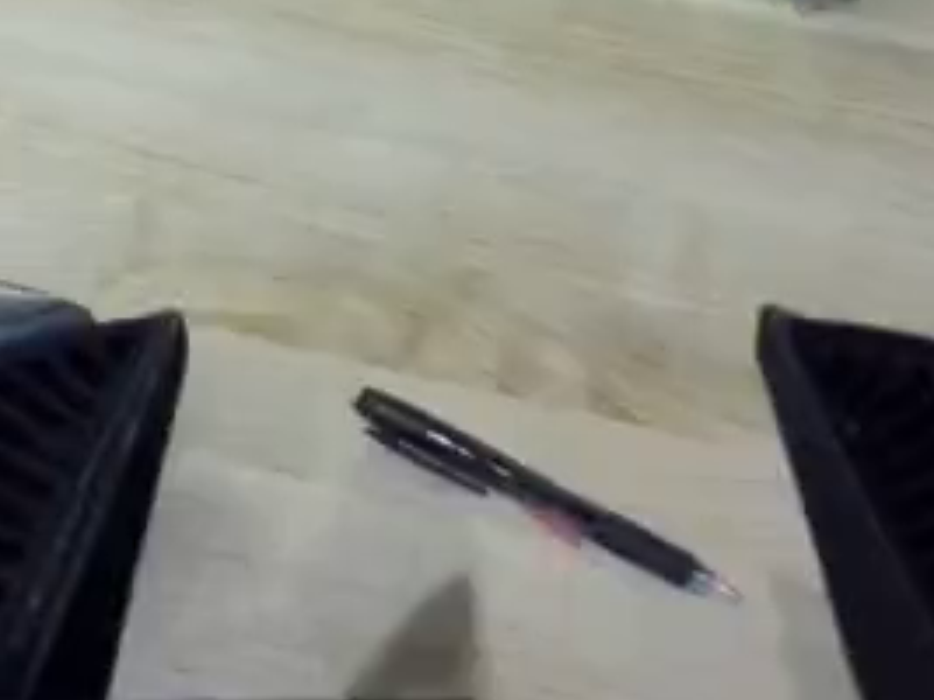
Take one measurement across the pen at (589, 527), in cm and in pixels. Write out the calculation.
Real size ≈ 13.8 cm
Endpoints: (355, 403), (720, 597)
Apparent size = √((720 − 355)² + (597 − 403)²) = 413 px
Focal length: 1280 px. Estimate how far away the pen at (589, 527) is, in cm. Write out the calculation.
Distance from the camera = focal length × real size ÷ apparent size = 1280 × 13.8 ÷ 413 = 42.8 cm
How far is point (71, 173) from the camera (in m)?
0.497
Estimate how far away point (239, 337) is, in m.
0.466
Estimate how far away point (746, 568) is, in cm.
42.7
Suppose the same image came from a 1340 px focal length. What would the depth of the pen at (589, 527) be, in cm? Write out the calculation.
Distance from the camera = focal length × real size ÷ apparent size = 1340 × 13.8 ÷ 413 = 44.8 cm
